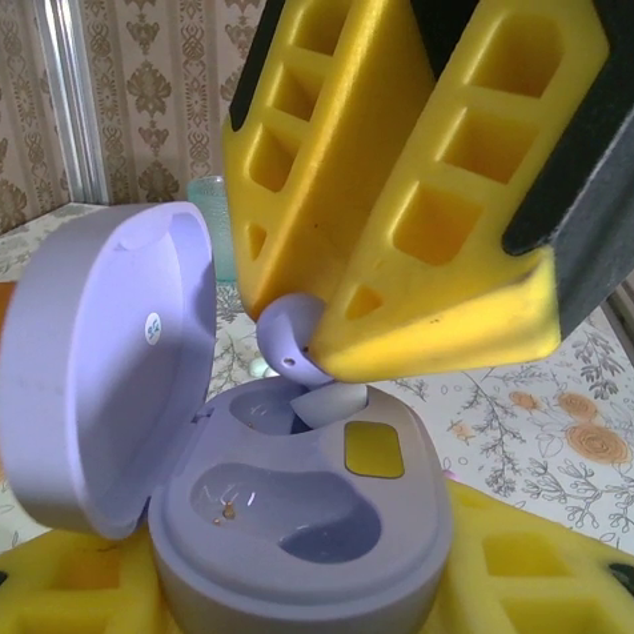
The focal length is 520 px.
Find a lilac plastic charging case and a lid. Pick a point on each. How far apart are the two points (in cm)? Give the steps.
Lilac plastic charging case: pixel (325, 552), depth: about 6.6 cm
Lid: pixel (107, 349), depth: about 7.3 cm
Gap in the image plane: about 4.0 cm
Depth gap = 7.3 - 6.6 = 0.7 cm
Straight-line distance = sqrt(gap in the image plane^2 + depth gap^2) = sqrt(4.0^2 + 0.7^2) = 4.1 cm
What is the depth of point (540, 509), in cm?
29.9
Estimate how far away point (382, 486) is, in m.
0.068
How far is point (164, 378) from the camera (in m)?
0.094
